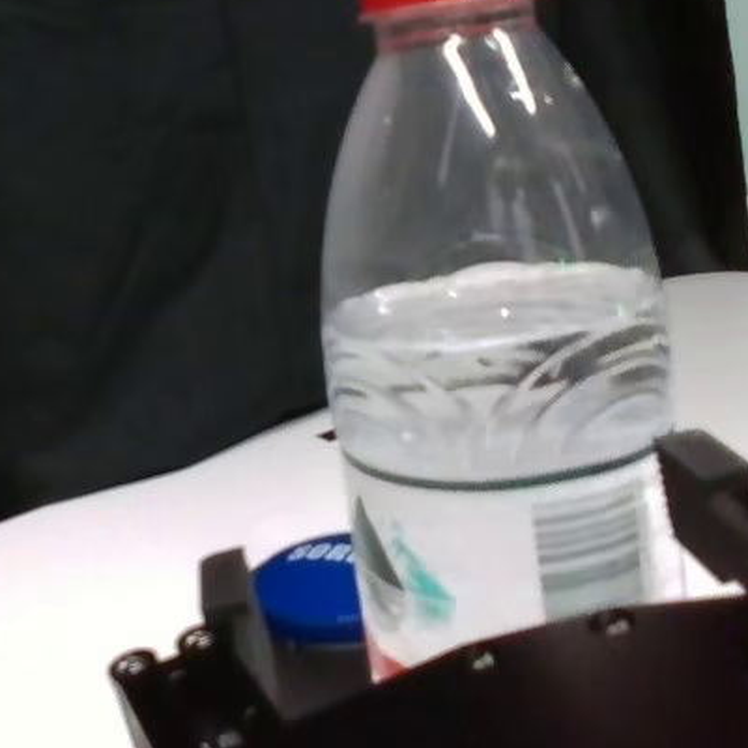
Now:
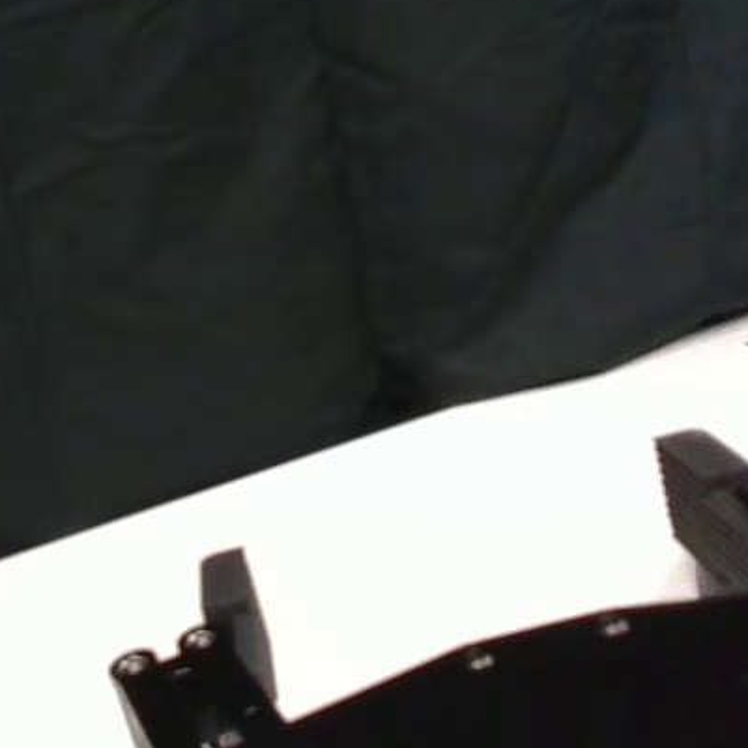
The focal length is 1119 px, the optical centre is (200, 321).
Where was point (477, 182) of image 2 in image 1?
[63, 280]
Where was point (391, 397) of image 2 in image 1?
out of view
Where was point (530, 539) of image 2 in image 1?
[93, 642]
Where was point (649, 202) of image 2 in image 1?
[227, 304]
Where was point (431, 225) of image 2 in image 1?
[18, 322]
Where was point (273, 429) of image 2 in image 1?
out of view
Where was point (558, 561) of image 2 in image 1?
[115, 664]
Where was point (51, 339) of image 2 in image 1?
out of view
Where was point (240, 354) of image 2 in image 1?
out of view
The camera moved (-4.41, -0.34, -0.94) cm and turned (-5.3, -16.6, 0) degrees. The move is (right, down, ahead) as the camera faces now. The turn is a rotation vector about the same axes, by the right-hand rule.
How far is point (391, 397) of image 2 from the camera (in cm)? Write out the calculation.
Same point in image 1: out of view, so can't triangulate
Depth by eye ≈ 60.4 cm
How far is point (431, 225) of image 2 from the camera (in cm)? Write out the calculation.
Same point in image 1: (18, 322)
Lens distortion: small
With the camera's turn undone = (18, 322) rotated by (5.3, 16.6, 0) degrees = (345, 218)
Parallax in x = 345 - 431 = -86 px
Pixels from centre = 345 - 200 = 145 px
Depth = (focal length * move right - pixels from centre * move ahead) / parallax = (1119 * (-4.41) - 145 * (-0.94)) / (-86) = (-4934.79 - (-136.3)) / (-86) = -4798.49 / (-86) = 55.8 cm
